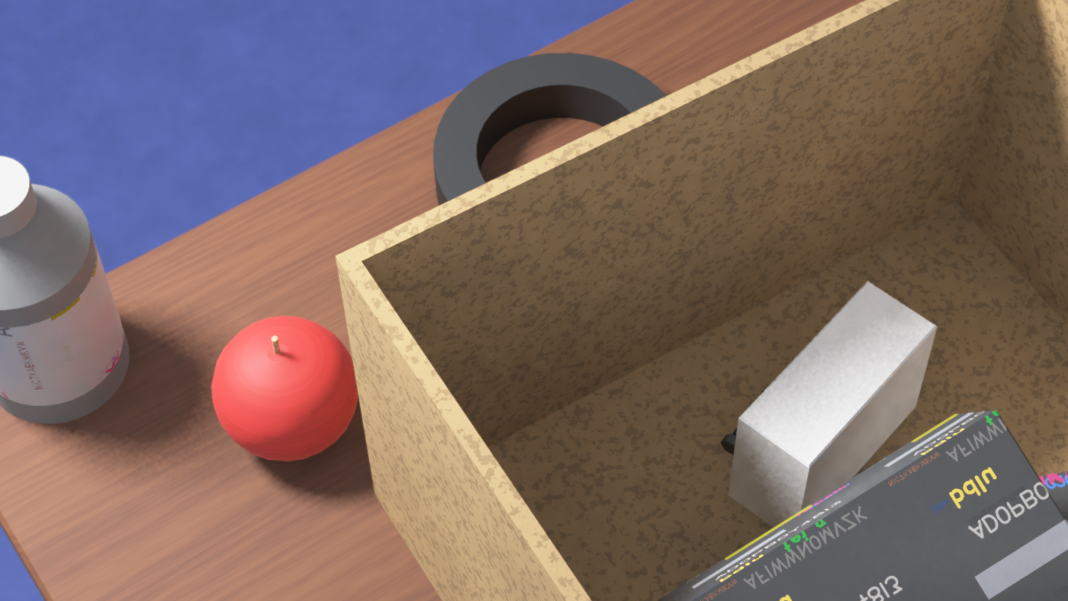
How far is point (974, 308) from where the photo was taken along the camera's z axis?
2.908ft

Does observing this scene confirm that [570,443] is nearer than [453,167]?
Yes

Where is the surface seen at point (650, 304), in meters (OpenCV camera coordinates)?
(0.048, 0.002, 0.836)

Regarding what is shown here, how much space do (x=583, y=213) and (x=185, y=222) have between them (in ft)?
4.416

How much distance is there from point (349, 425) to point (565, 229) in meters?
0.159

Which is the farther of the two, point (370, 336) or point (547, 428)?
point (547, 428)

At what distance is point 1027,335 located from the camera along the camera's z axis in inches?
34.58

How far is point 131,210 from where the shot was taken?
81.07 inches

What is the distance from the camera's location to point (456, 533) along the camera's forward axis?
0.731 m

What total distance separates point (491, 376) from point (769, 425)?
11.1cm

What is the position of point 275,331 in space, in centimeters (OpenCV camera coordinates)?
(-10.4, 1.2, 82.5)

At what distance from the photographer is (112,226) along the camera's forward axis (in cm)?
204.8

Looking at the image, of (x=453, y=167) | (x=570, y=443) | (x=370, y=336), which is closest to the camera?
(x=370, y=336)

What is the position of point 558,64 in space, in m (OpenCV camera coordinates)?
(0.011, -0.109, 0.940)

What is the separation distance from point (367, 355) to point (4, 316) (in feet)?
0.530

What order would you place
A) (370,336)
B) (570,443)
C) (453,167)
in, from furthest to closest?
(453,167), (570,443), (370,336)

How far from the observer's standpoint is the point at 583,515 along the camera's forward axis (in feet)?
2.732

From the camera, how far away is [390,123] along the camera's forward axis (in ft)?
6.943

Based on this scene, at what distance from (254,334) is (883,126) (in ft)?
0.881

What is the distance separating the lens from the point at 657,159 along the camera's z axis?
0.756 meters

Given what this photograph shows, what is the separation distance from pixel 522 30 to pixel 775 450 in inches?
57.07

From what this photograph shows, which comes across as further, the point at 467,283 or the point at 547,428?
the point at 547,428

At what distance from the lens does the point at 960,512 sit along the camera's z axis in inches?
27.62
